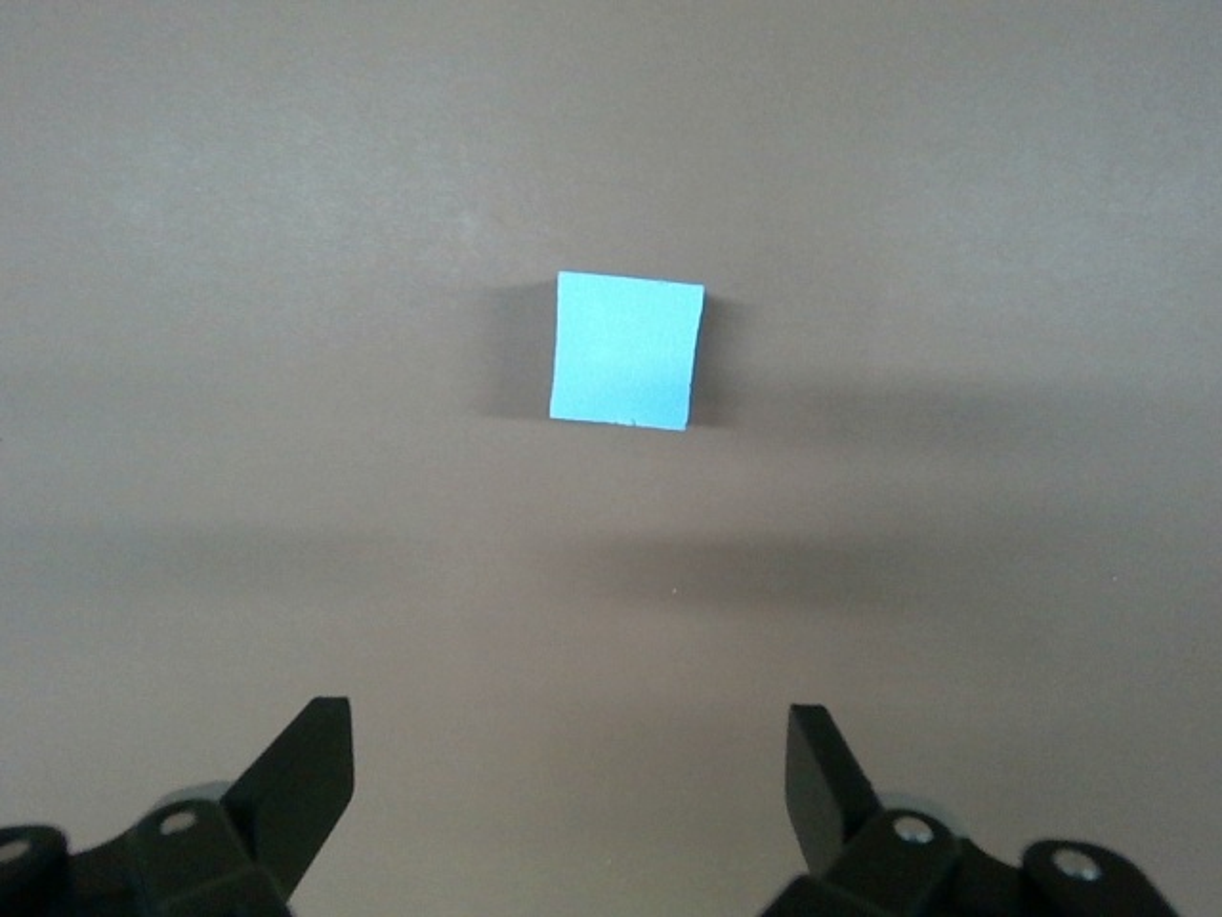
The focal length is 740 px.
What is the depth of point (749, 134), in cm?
34.3
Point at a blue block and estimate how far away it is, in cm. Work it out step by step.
Position in the image: (625, 329)
Edges: (618, 422), (631, 280)
Size in pixels = √((631 - 618)² + (422 - 280)²) = 143 px
Actual size ≈ 5.8 cm
Distance from the camera = focal length × actual size / size in pixels = 740 × 5.8 / 143 = 30.0 cm
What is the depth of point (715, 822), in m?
0.421
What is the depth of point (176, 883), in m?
0.090
